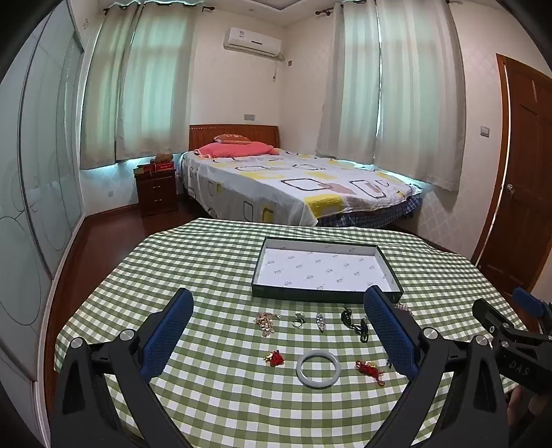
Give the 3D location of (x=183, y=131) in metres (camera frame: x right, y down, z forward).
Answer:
(-1.116, -1.147, 2.082)

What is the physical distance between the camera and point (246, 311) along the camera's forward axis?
1.252 feet

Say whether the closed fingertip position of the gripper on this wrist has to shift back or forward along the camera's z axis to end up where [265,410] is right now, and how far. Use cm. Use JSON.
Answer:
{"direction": "forward", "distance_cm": 7.6}

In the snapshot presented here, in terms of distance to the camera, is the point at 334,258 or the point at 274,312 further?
the point at 334,258

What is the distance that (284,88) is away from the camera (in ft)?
8.701

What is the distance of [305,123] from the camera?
8.365 feet

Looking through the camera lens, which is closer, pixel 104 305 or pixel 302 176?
pixel 104 305

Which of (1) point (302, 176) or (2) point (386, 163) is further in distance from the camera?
(2) point (386, 163)

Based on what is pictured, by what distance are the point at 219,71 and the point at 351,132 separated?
1875mm

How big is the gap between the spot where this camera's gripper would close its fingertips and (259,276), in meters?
0.360

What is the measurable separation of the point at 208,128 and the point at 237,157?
0.726m

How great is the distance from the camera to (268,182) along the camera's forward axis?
1009mm

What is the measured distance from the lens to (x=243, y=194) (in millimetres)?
1143

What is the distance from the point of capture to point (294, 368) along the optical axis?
10.81 inches

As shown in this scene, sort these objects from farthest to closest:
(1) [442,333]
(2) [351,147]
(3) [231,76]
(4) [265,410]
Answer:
(3) [231,76] > (2) [351,147] > (1) [442,333] > (4) [265,410]

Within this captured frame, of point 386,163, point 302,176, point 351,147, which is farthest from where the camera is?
point 351,147

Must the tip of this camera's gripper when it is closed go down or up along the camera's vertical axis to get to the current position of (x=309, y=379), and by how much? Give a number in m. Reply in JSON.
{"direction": "down", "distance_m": 0.187}

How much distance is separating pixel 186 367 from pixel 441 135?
2.048m

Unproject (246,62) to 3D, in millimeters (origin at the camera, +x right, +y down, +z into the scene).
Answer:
(-463, -2361, 2243)

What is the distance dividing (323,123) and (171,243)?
225.0 cm

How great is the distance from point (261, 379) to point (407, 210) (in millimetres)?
1694

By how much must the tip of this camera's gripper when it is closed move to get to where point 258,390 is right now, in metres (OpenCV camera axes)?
(-0.029, 0.192, 0.106)

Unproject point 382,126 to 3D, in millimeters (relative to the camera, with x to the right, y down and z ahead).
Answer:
(998, -1010, 1701)

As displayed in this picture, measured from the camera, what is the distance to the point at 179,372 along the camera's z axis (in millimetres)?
242

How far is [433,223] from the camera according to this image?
156.9 centimetres

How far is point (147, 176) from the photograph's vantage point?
180.2 cm

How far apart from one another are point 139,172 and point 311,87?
2306 mm
